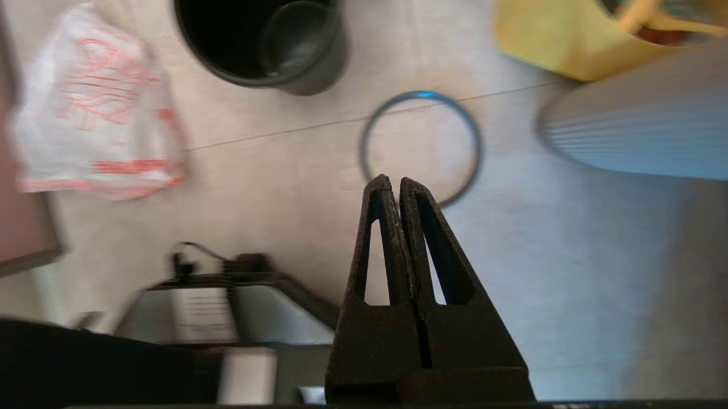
the point at column 548, row 113 depth estimate = 0.66 metres.
the point at column 215, row 243 vs the yellow tote at pixel column 553, row 34 nearer camera = The yellow tote at pixel column 553, row 34.
the point at column 653, row 112 depth estimate = 0.37 metres.
the point at column 596, row 92 z distance from camera = 0.51 metres.
Euclidean the point at column 596, row 92–the yellow tote at pixel column 553, row 34 = 0.14 metres.
